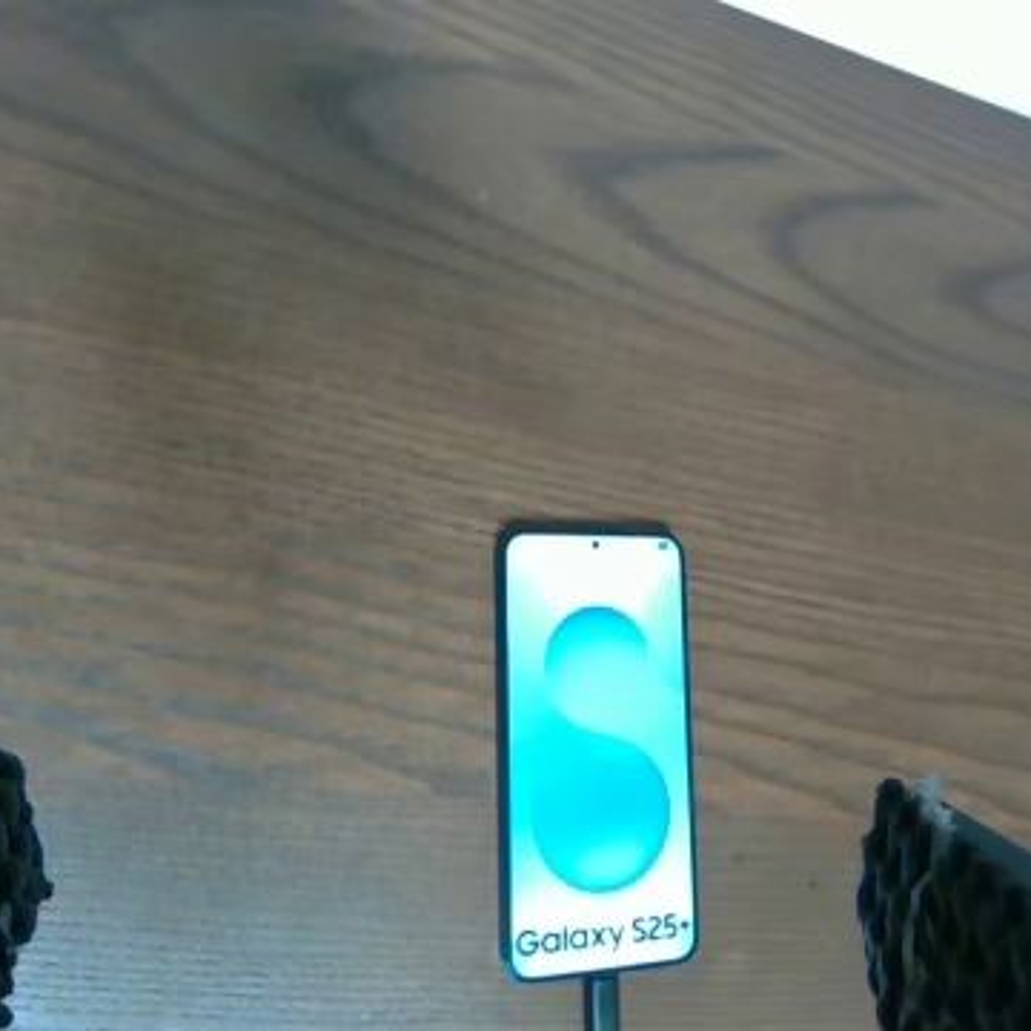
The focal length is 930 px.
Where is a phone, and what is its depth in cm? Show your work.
Location: (597, 743)
Opposite edges: (595, 524), (599, 971)
Size in the image = sqrt((599 - 595)^2 + (971 - 524)^2) = 447 px
Physical size: about 15.8 cm
Depth = focal length * physical size / size in the image = 930 * 15.8 / 447 = 32.9 cm
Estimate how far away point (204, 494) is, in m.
0.311
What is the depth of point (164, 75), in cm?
32.6
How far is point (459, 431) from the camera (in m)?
0.344
